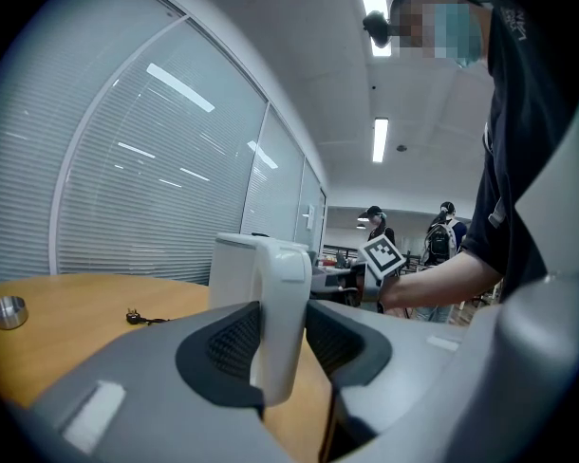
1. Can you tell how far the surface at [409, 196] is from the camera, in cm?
319.8 centimetres
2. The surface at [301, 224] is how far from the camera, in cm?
229.1 centimetres
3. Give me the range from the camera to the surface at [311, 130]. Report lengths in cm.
236.2 centimetres
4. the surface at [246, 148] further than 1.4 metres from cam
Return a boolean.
false
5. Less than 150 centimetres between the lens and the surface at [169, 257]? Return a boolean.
true
